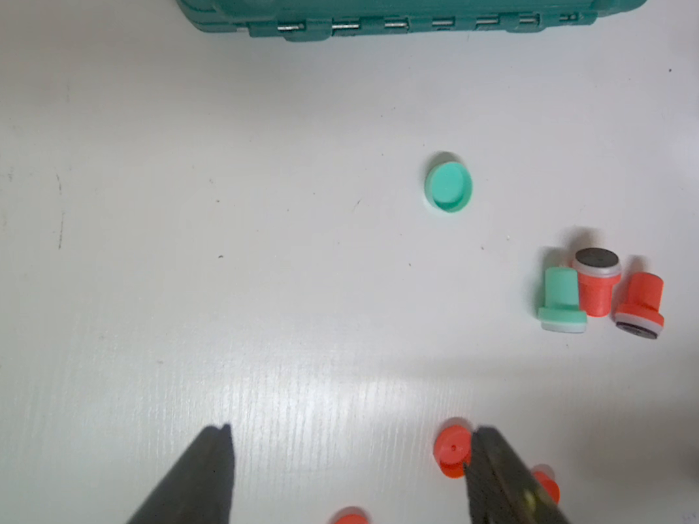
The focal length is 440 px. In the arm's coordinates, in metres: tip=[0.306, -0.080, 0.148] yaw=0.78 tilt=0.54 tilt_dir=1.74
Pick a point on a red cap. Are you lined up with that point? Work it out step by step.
Red cap: pixel (451, 449)
Going straight down, the gripper lands at: (266, 298)
Offset right in the picture ≈ 0.109 m
Offset up in the picture ≈ -0.093 m
Picture right, in the arm's axes = (cos(yaw), sin(yaw)) = (cos(0.78), sin(0.78)) = (0.711, 0.703)
Picture up, in the arm's axes = (-sin(yaw), cos(yaw)) = (-0.703, 0.711)
Move = offset right × picture right + offset up × picture up = 0.109 × (0.711, 0.703) + (-0.093) × (-0.703, 0.711) = (0.143, 0.011) m
New position = tip + move = (0.306, -0.080) + (0.143, 0.011) = (0.449, -0.069) m
Distance to move = √(0.143² + 0.011²) = 0.143 m
Lined up (within 0.02 m)? 0.143 ≥ 0.02, so no
